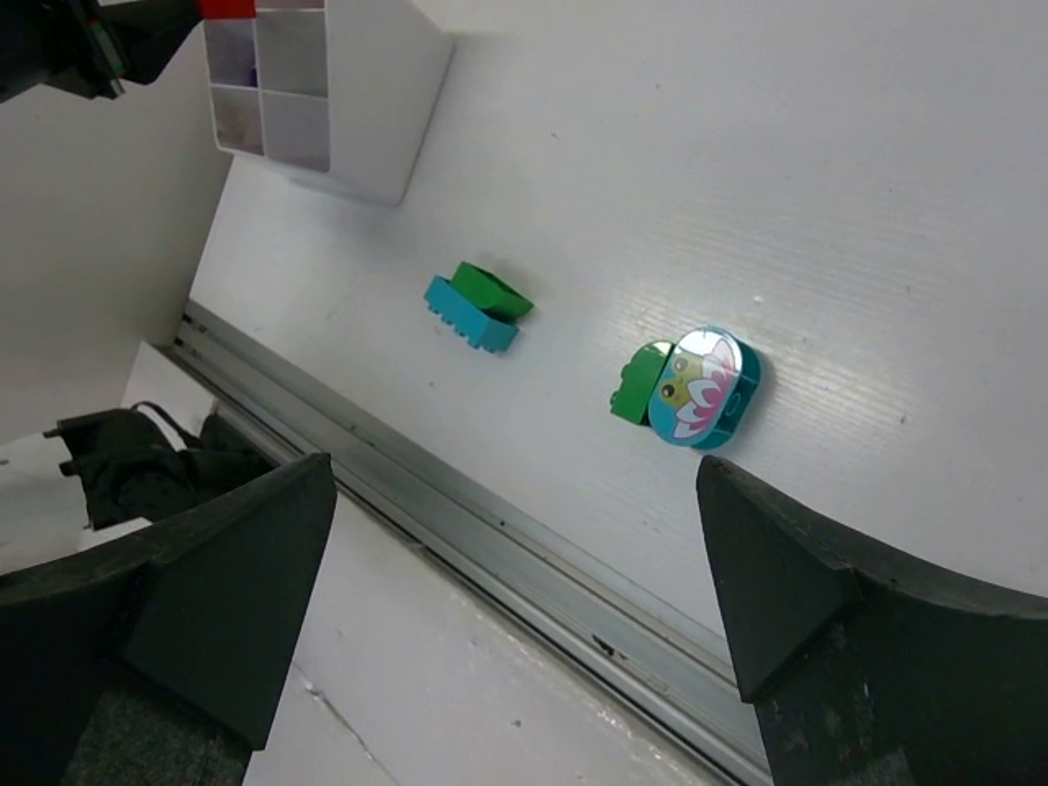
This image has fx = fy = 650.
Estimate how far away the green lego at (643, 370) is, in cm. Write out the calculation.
True span ≈ 4.3 cm
Endpoints: (625, 420), (653, 343)
Span in pixels = √((653 − 625)² + (420 − 343)²) = 82 px
Depth = focal length × true span ÷ span in pixels = 650 × 4.3 ÷ 82 = 34.1 cm
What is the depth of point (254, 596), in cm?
10.9
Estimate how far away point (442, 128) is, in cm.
50.7
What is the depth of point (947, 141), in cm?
29.9
